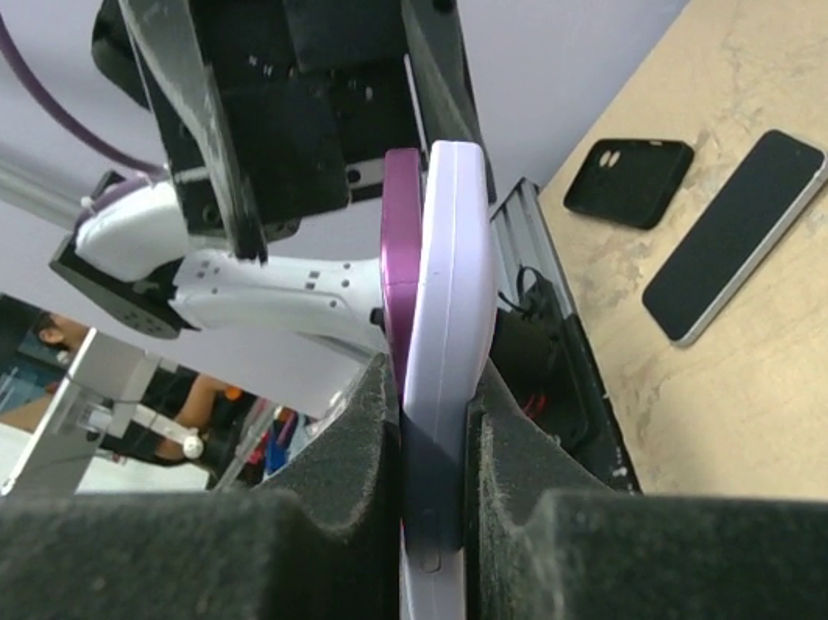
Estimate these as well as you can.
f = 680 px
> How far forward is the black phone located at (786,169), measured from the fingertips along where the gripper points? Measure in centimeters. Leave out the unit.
23.8
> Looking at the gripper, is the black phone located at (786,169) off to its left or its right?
right
